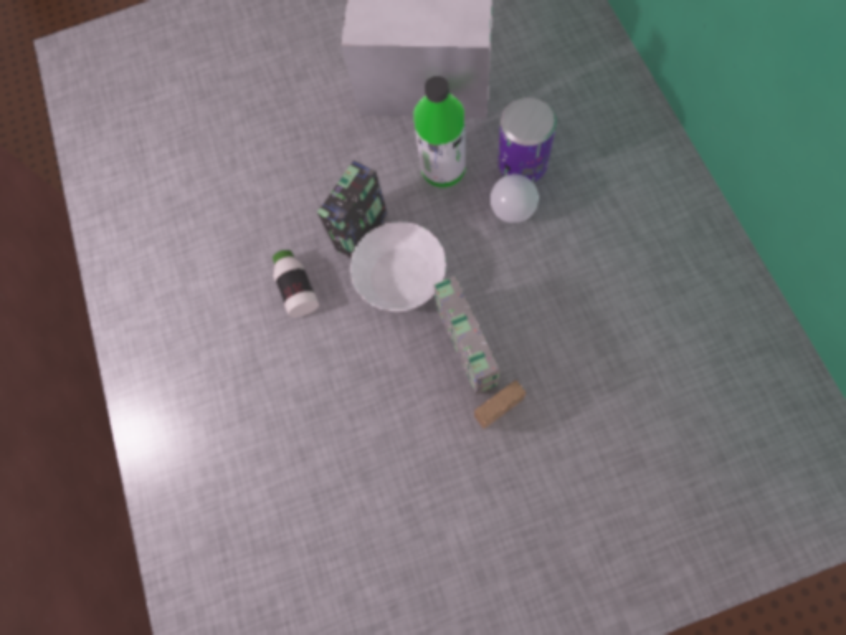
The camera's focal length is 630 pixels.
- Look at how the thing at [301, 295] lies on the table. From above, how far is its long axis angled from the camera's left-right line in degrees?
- 66°
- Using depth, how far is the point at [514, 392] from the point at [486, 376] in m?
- 0.053 m
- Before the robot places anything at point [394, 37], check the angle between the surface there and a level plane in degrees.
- 2°
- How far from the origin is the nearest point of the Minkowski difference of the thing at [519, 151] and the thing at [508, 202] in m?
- 0.008 m
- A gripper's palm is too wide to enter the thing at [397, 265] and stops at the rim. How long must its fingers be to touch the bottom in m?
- 0.039 m
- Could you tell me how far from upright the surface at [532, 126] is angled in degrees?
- 90°
